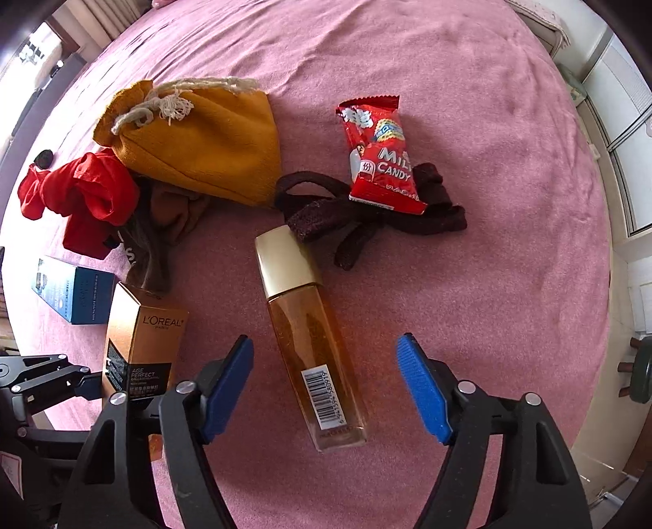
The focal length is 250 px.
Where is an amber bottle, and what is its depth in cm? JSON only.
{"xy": [313, 351], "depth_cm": 11.2}
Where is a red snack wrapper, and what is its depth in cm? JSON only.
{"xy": [381, 169], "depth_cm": 11.2}
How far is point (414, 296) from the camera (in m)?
0.136
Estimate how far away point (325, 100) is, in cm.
16.7
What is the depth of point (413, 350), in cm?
9.5
